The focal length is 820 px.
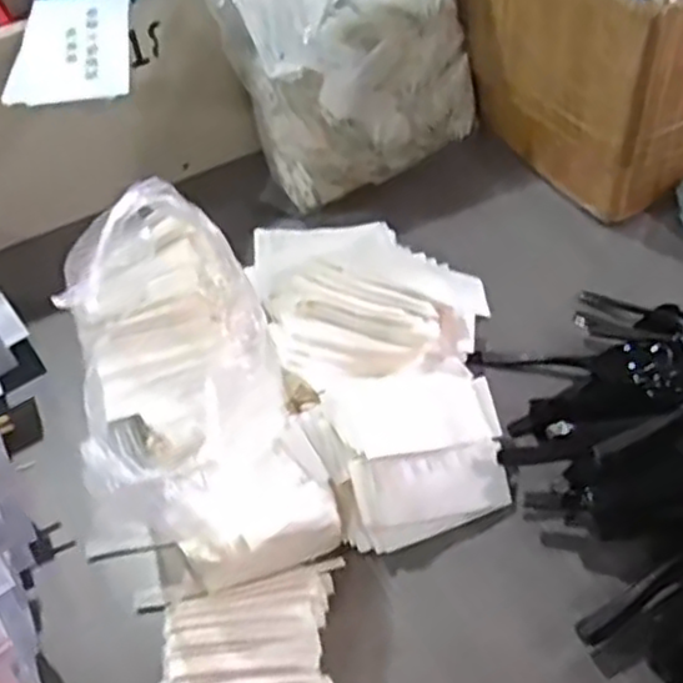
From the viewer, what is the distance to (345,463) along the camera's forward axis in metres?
0.56

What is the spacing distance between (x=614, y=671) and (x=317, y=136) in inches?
20.40

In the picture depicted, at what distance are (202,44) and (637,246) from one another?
1.471 feet

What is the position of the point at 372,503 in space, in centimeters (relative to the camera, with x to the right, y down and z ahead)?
(2.2, 10.9, 55.5)

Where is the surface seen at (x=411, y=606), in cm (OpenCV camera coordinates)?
(4.7, 17.2, 53.7)

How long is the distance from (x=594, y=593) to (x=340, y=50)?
0.51 m

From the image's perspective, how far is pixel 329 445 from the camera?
0.56 meters

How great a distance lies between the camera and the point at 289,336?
2.007 ft

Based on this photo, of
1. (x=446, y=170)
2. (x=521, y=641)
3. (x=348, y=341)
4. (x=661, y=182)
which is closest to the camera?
(x=521, y=641)

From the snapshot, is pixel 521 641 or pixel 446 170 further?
pixel 446 170

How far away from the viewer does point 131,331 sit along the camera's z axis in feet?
1.94

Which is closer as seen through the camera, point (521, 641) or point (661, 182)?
point (521, 641)

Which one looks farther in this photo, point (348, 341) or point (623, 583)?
point (348, 341)

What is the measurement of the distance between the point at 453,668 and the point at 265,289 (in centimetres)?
34.9

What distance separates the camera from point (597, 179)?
2.423 ft

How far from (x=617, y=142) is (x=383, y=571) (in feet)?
1.33

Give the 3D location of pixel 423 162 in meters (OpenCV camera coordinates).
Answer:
(0.089, -0.190, 0.869)

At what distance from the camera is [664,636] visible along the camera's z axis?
50.9 centimetres

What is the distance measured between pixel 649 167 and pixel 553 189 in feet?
0.36

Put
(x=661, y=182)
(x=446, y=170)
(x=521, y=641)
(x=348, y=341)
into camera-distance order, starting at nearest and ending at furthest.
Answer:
(x=521, y=641), (x=348, y=341), (x=661, y=182), (x=446, y=170)

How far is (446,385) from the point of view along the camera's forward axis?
60.7 centimetres

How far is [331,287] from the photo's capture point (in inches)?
25.26

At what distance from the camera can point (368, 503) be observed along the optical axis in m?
0.56
